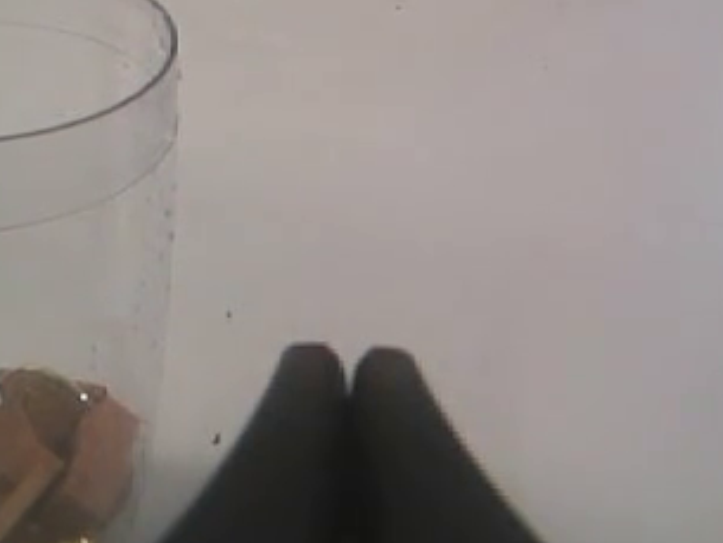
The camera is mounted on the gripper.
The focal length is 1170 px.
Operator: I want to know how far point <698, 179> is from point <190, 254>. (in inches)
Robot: Looks like 8.8 inches.
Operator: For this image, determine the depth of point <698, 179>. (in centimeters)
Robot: Point <698, 179> sits about 50.2 centimeters away.
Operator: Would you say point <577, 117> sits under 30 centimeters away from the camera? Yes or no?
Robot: no
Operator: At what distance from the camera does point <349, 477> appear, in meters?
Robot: The depth is 0.097 meters.
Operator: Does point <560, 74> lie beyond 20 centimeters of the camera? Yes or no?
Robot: yes
